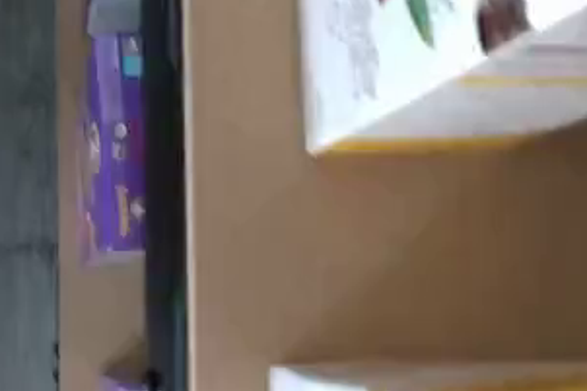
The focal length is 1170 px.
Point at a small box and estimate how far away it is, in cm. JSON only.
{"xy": [113, 137], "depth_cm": 73.2}
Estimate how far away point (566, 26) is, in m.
0.161
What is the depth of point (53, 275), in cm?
97.9
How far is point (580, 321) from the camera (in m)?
0.295
